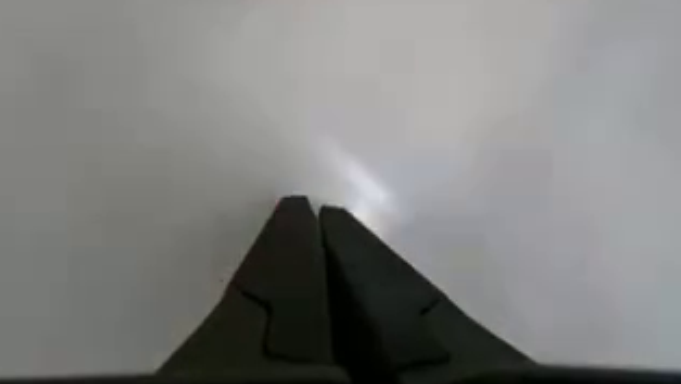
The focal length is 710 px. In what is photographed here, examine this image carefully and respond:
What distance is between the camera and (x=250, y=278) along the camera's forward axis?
3.07 inches

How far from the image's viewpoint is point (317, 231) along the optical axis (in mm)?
95

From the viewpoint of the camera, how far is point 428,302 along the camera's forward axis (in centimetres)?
7.5

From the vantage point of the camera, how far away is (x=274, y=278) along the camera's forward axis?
0.256ft

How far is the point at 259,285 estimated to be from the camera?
76 mm

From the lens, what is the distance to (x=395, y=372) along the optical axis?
64 millimetres

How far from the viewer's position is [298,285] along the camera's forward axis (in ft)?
0.252

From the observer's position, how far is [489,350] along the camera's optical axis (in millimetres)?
66

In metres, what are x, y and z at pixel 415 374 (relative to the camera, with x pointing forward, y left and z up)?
(0.062, -0.006, -0.015)

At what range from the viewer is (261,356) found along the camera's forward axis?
0.062m
